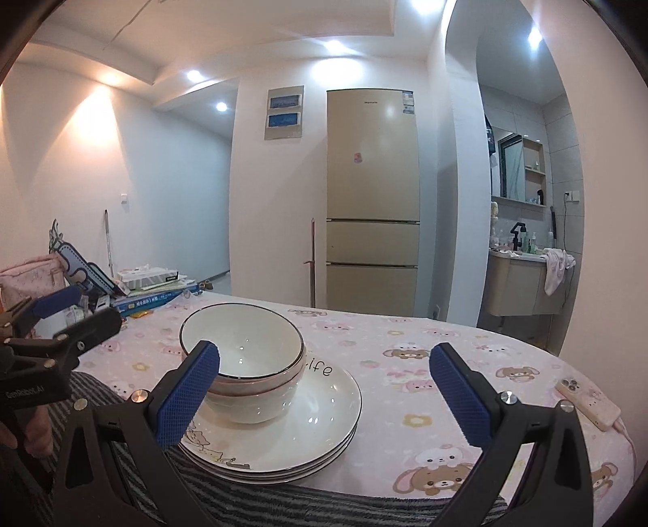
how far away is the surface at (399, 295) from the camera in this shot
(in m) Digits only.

1.36

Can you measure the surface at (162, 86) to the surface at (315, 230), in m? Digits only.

2.32

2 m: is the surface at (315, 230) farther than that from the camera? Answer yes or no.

no

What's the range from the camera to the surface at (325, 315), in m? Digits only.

0.60

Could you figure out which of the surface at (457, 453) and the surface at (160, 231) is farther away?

surface at (160, 231)

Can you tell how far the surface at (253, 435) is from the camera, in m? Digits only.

0.20

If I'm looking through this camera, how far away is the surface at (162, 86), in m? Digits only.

1.64

